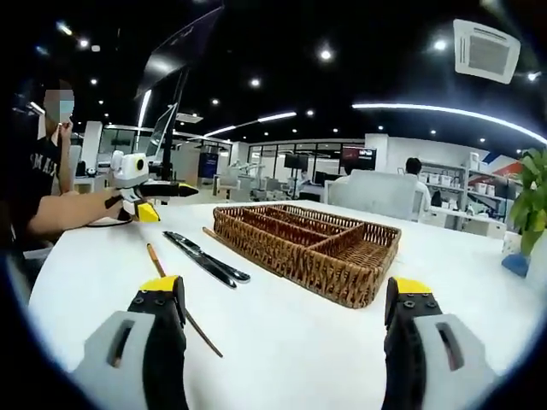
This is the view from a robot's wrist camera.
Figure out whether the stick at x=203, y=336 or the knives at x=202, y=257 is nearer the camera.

stick

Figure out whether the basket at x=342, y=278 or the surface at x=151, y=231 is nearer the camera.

basket at x=342, y=278

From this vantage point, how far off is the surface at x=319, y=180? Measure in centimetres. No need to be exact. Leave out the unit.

489

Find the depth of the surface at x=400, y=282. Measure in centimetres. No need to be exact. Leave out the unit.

9

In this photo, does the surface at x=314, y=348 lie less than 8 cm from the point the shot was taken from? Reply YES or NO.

NO

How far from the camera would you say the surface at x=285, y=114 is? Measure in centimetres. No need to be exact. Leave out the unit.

436

